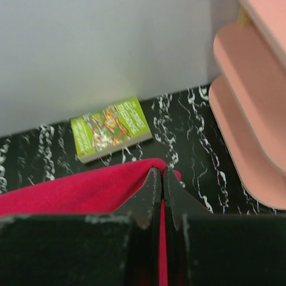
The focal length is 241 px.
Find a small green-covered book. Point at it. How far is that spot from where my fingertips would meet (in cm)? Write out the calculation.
Where the fingertips would meet: pixel (162, 172), depth ~ 14.9 cm
Small green-covered book: pixel (109, 127), depth ~ 64.5 cm
Forward = object depth - fingertip depth = 64.5 - 14.9 = 49.6 cm
Right of the fingertips ~ -14.9 cm
Down from the fingertips ~ -5.8 cm
Total distance = sqrt(forward**2 + right**2 + down**2) = sqrt(49.6**2 + (-14.9)**2 + (-5.8)**2) = 52.1 cm
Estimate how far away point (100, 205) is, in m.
0.15
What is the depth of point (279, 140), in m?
0.39
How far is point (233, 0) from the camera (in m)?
0.50
